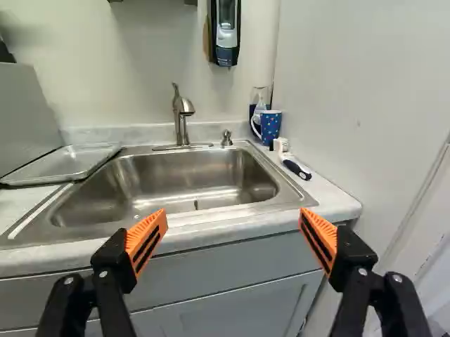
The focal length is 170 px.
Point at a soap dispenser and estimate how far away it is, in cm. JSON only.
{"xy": [226, 32], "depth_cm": 59.9}
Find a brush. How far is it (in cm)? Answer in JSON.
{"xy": [295, 167], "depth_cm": 49.9}
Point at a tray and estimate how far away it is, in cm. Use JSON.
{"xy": [65, 163], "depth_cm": 58.9}
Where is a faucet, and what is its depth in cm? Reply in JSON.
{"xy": [183, 113], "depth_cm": 49.8}
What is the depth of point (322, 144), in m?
0.48
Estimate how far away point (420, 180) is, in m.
0.26
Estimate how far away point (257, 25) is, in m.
0.68
